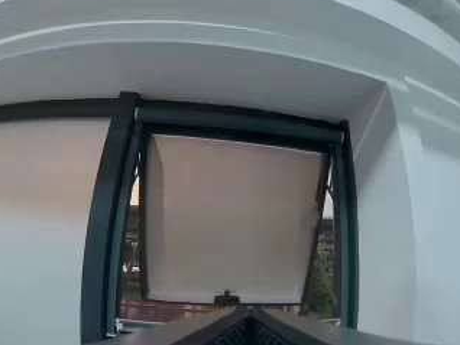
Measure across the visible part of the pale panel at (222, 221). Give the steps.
Physical size ~ 82.0 cm
Opposite edges: (144, 216), (316, 228)
Size in pixels = sqrt((316 - 144)**2 + (228 - 216)**2) = 172 px
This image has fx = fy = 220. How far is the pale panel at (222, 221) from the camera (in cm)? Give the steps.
Depth = focal length * physical size / size in pixels = 220 * 82.0 / 172 = 104.9 cm
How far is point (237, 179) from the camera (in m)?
0.97
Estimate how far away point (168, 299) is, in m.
1.00
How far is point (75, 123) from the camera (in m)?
0.80
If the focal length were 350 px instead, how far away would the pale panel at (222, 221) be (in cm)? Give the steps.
Depth = focal length * physical size / size in pixels = 350 * 82.0 / 172 = 166.9 cm
